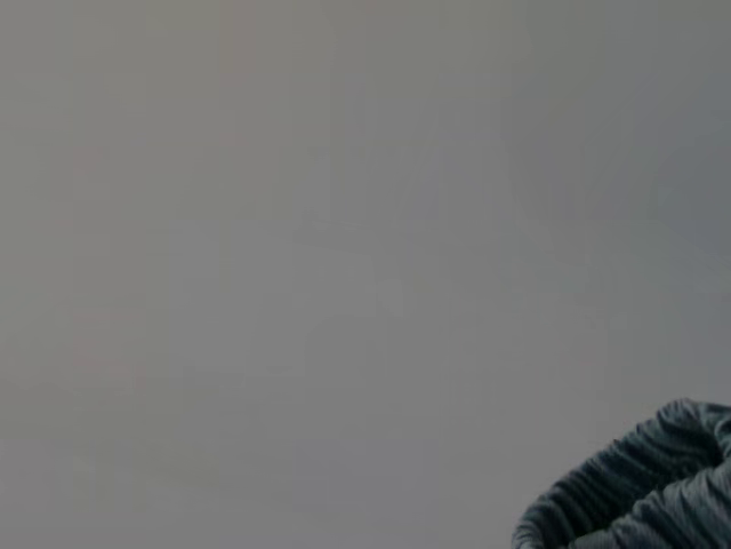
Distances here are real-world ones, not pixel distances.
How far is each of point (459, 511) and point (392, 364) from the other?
0.14 metres

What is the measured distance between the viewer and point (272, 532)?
0.53m

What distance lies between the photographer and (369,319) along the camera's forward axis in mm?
387

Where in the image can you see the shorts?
(640,493)

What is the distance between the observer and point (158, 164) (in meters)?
0.35

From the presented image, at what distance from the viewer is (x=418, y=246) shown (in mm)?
344

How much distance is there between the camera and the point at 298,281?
1.228ft

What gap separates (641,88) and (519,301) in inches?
4.69

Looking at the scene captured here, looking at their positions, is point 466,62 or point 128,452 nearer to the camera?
point 466,62

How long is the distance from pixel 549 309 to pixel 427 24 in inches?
6.12

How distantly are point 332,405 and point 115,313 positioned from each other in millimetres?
144

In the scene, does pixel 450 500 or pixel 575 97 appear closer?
pixel 575 97

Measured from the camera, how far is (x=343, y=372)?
422 mm

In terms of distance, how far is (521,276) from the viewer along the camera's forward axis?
344 mm

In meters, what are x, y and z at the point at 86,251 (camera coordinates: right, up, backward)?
(-0.158, 0.014, -0.385)

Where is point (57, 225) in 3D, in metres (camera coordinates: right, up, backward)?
(-0.172, 0.027, -0.381)

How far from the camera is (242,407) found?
1.493 feet

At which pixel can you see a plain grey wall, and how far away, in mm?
(344, 229), 345 mm
